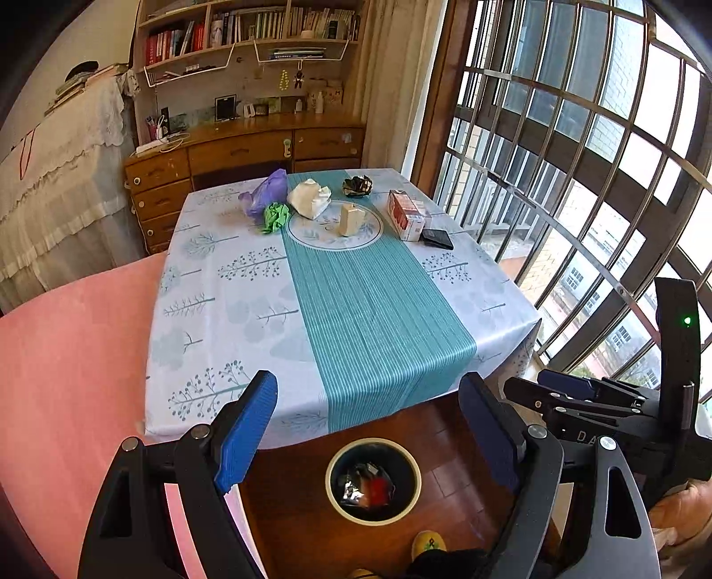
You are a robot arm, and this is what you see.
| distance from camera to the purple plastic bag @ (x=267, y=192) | 19.0 in |
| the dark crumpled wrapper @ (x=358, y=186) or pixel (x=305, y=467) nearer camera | The dark crumpled wrapper @ (x=358, y=186) |
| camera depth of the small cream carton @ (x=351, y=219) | 20.0 in |
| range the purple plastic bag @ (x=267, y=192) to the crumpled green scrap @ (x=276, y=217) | 2.2 in |
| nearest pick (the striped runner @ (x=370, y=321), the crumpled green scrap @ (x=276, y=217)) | The striped runner |
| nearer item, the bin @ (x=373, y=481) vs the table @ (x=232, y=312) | The table |
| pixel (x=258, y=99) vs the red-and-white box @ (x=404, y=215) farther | Pixel (x=258, y=99) |
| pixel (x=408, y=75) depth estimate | 27.9 in |
